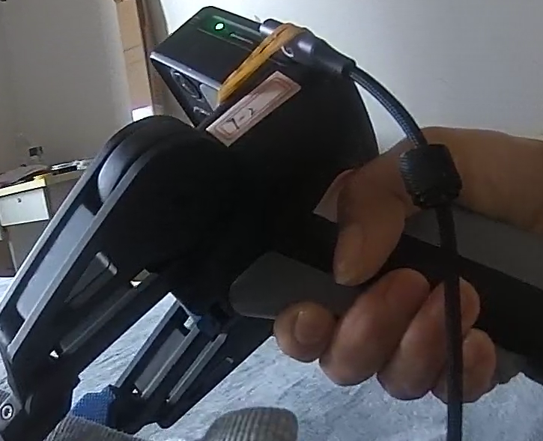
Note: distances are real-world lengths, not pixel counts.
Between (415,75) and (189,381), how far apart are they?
4.582ft

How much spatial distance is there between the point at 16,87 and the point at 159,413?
7.816ft

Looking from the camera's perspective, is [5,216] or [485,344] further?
[5,216]

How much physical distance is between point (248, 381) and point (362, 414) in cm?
10.1

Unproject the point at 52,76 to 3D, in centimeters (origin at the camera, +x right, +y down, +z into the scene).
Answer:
(-86.8, -61.6, 212.0)

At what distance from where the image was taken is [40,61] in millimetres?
2139

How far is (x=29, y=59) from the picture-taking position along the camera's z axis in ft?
7.108

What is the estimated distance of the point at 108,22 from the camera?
1940 millimetres

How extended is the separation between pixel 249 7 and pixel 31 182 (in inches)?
33.94

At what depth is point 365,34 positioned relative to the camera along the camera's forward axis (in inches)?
59.14

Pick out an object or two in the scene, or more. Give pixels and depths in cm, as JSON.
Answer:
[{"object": "desk", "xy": [4, 204], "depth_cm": 174.5}]

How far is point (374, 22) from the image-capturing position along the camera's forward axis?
1.482 meters

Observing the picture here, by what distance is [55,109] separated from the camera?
7.038 feet

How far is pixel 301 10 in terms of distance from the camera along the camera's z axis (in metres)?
1.576

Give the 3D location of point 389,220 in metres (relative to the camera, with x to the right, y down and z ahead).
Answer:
(0.034, -0.001, 0.162)

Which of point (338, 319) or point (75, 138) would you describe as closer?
point (338, 319)

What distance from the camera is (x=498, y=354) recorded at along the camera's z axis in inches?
6.15

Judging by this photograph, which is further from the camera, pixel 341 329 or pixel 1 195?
pixel 1 195
